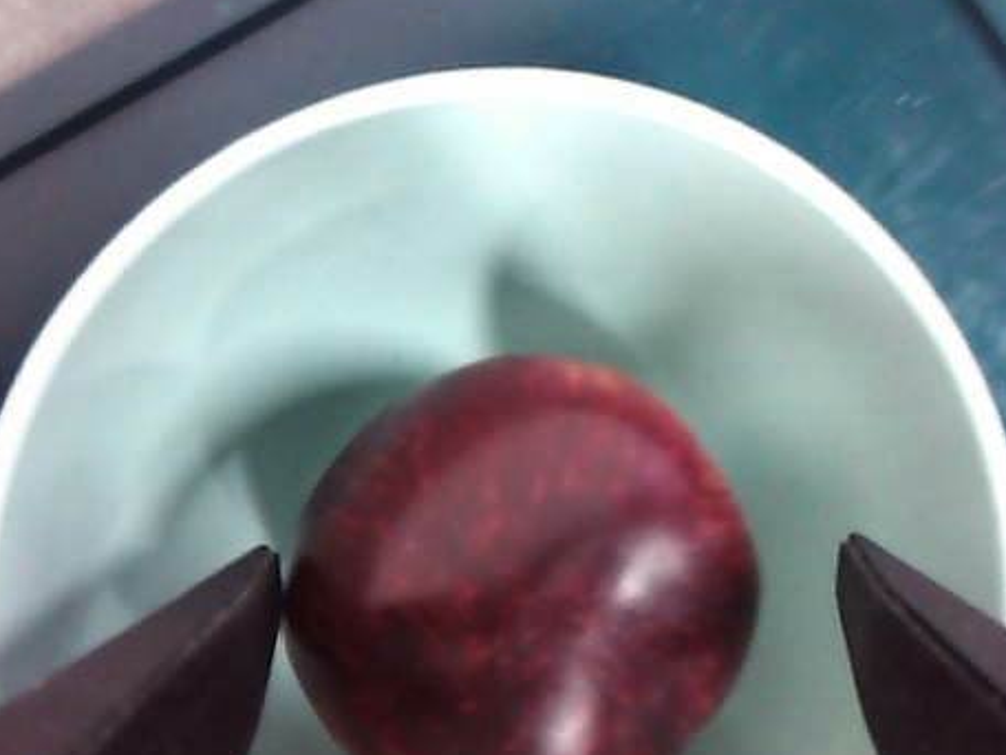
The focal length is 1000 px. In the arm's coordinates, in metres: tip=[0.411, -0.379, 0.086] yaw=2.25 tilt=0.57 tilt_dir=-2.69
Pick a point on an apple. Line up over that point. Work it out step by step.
Apple: pixel (526, 586)
Spot straight below the gripper: (571, 568)
Error right in the picture ≈ -0.007 m
Error up in the picture ≈ -0.001 m
Picture right, in the arm's axes = (cos(yaw), sin(yaw)) = (cos(2.25), sin(2.25)) = (-0.628, 0.778)
Picture up, in the arm's axes = (-sin(yaw), cos(yaw)) = (-0.778, -0.628)
Move = error right × picture right + error up × picture up = -0.007 × (-0.628, 0.778) + (-0.001) × (-0.778, -0.628) = (0.005, -0.005) m
New position = tip + move = (0.411, -0.379) + (0.005, -0.005) = (0.416, -0.384) m
Length of the move = √(0.005² + (-0.005)²) = 0.007 m
Lined up before the move (within 0.02 m)? 0.007 < 0.02, so yes
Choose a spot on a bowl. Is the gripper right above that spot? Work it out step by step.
Bowl: pixel (422, 226)
Spot straight below the gripper: (571, 568)
Error right in the picture ≈ -0.019 m
Error up in the picture ≈ 0.049 m
Picture right, in the arm's axes = (cos(yaw), sin(yaw)) = (cos(2.25), sin(2.25)) = (-0.628, 0.778)
Picture up, in the arm's axes = (-sin(yaw), cos(yaw)) = (-0.778, -0.628)
Move = error right × picture right + error up × picture up = -0.019 × (-0.628, 0.778) + 0.049 × (-0.778, -0.628) = (-0.026, -0.046) m
New position = tip + move = (0.411, -0.379) + (-0.026, -0.046) = (0.385, -0.425) m
Length of the move = √((-0.026)² + (-0.046)²) = 0.053 m
Lined up (within 0.02 m)? 0.053 ≥ 0.02, so no
